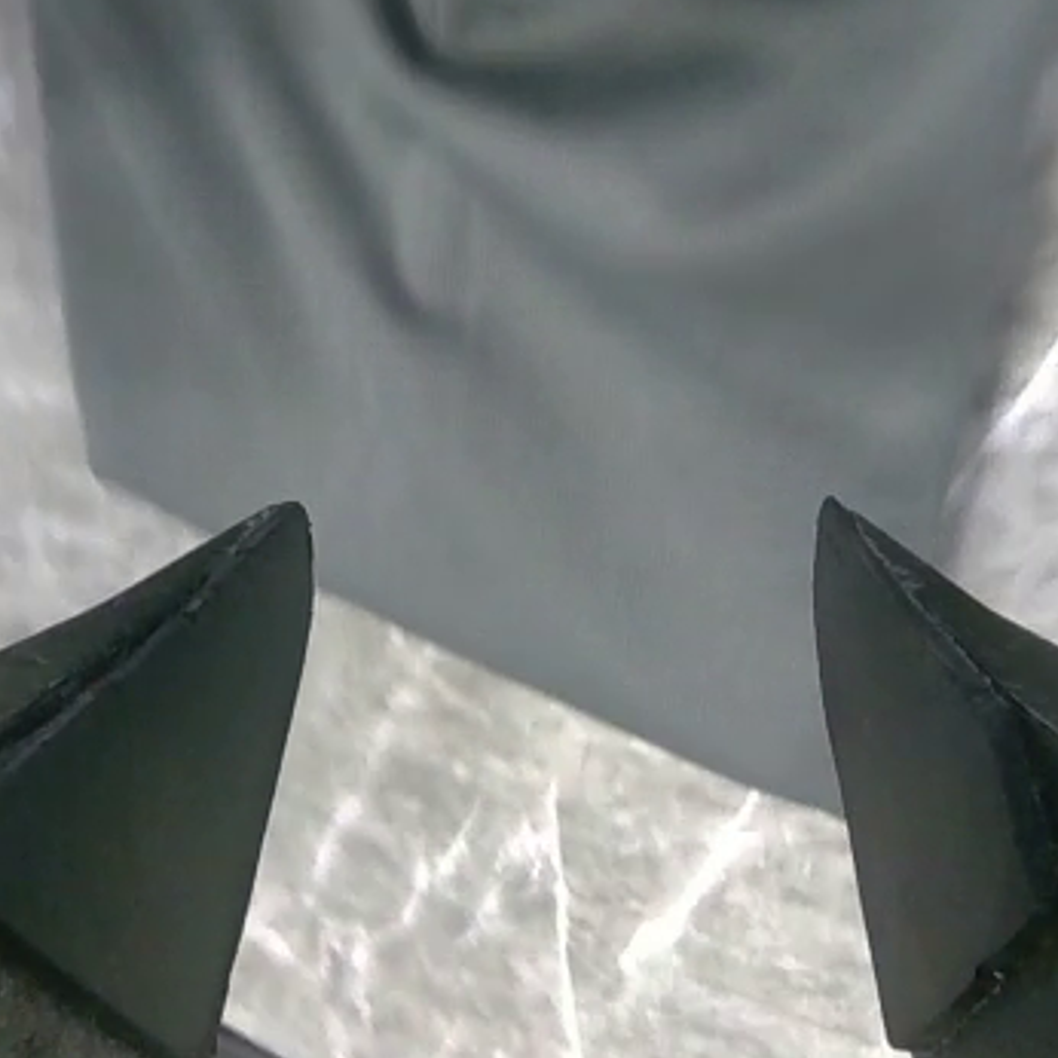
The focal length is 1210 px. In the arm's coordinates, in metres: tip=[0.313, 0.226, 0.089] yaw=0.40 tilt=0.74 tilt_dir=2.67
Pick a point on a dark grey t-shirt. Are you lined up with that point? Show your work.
Dark grey t-shirt: pixel (551, 41)
Spot straight below the gripper: (796, 367)
Gap right in the image: about -0.048 m
Gap up in the image: about 0.055 m
Image right, in the arm's axes = (cos(yaw), sin(yaw)) = (cos(0.40), sin(0.40)) = (0.921, 0.389)
Image up, in the arm's axes = (-sin(yaw), cos(yaw)) = (-0.389, 0.921)
Move = gap right * image right + gap up * image up = -0.048 * (0.921, 0.389) + 0.055 * (-0.389, 0.921) = (-0.066, 0.032) m
Goal = tip + move = (0.313, 0.226) + (-0.066, 0.032) = (0.247, 0.258) m
Distance to move = sqrt((-0.066)^2 + 0.032^2) = 0.073 m
Lined up (within 0.02 m)? 0.073 >= 0.02, so no
